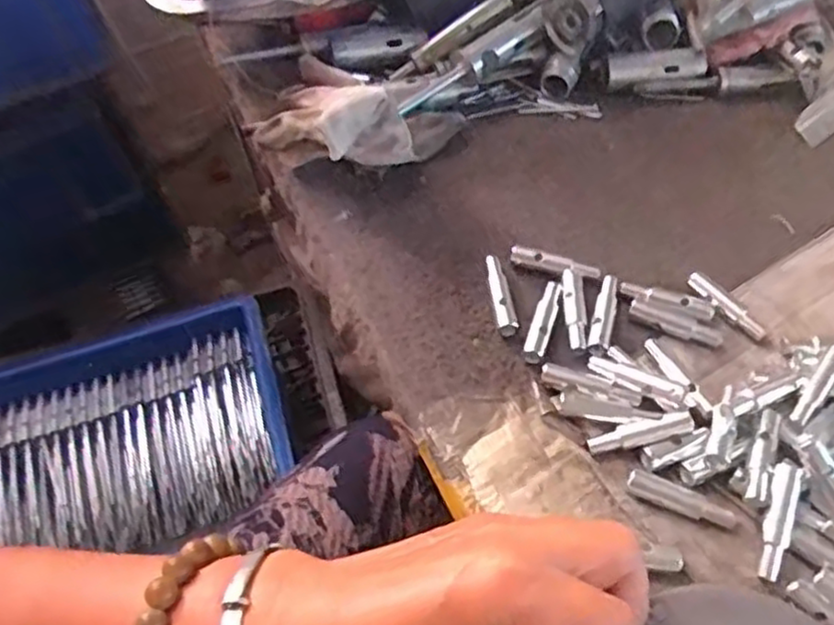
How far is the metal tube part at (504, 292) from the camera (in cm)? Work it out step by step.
Edge pixels: (489, 254), (510, 338)
Physical size: about 4.8 cm
Size in pixels = sqrt((510 - 489)^2 + (338 - 254)^2) = 87 px
Focal length: about 730 px
Depth = focal length * physical size / size in pixels = 730 * 4.8 / 87 = 40.3 cm
